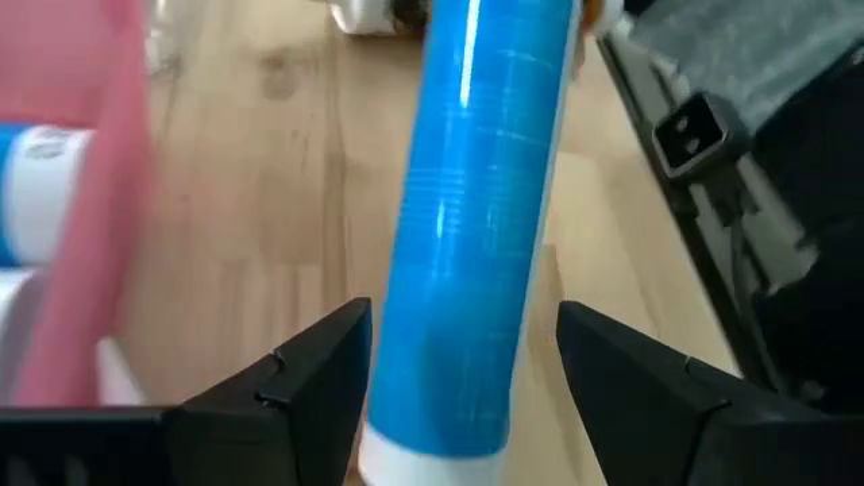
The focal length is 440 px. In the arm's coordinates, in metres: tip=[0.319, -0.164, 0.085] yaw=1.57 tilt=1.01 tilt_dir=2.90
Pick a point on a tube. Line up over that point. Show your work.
Tube: at (500, 41)
Where the gripper would land: (475, 322)
Error right in the picture ≈ -0.012 m (measured parallel to the ground, though from here the point appears right of the landing spot)
Error up in the picture ≈ 0.045 m
Picture right, in the arm's axes = (cos(yaw), sin(yaw)) = (cos(1.57), sin(1.57)) = (0.001, 1.000)
Picture up, in the arm's axes = (-sin(yaw), cos(yaw)) = (-1.000, 0.001)
Move = error right × picture right + error up × picture up = -0.012 × (0.001, 1.000) + 0.045 × (-1.000, 0.001) = (-0.045, -0.012) m
Goal = tip + move = (0.319, -0.164) + (-0.045, -0.012) = (0.274, -0.176) m
Length of the move = √((-0.045)² + (-0.012)²) = 0.047 m
Lined up already (within 0.02 m)? 0.047 ≥ 0.02, so no
